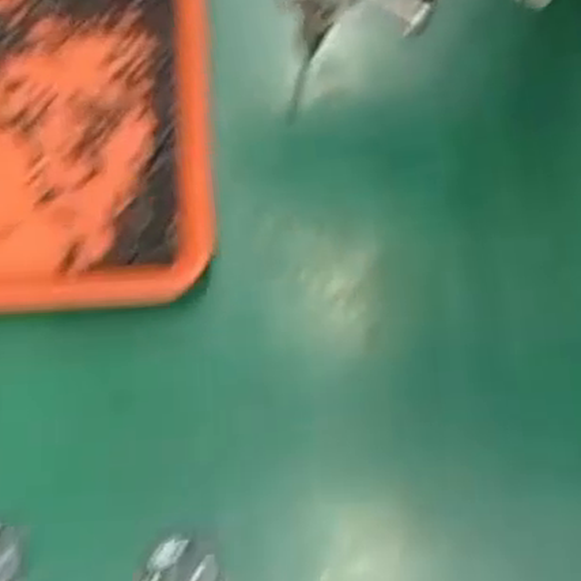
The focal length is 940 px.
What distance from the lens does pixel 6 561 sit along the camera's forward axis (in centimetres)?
30.8

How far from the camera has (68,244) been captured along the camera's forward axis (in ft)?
1.077

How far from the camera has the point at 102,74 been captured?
338 millimetres

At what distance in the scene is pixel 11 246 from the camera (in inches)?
12.90

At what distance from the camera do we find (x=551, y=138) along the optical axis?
1.238ft

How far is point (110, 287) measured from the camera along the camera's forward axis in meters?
0.312

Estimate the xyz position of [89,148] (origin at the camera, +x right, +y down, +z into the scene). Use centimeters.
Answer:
(-7.3, -5.1, 33.4)

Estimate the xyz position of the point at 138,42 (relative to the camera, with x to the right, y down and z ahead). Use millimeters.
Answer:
(-57, -92, 339)

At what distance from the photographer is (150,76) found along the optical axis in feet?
1.108

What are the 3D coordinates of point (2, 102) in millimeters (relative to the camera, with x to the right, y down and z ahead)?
(-106, -69, 337)

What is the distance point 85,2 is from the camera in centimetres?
34.2

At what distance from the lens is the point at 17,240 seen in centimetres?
32.9
